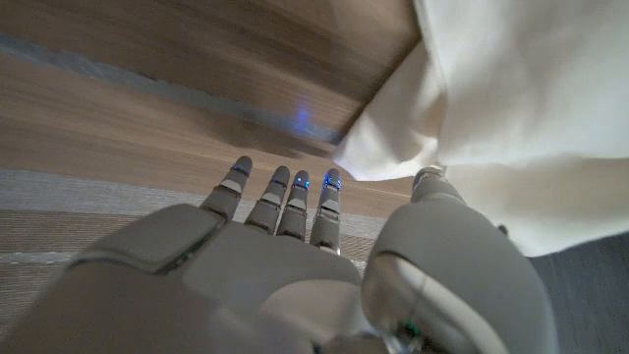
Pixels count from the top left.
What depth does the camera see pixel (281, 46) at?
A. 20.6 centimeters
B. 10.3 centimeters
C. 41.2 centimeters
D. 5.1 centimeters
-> B
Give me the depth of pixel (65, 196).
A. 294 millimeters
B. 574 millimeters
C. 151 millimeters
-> A
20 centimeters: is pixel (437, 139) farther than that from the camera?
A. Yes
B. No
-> B
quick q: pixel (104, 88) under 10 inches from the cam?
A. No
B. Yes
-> B
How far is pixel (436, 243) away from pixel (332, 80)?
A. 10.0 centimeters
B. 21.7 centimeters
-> A
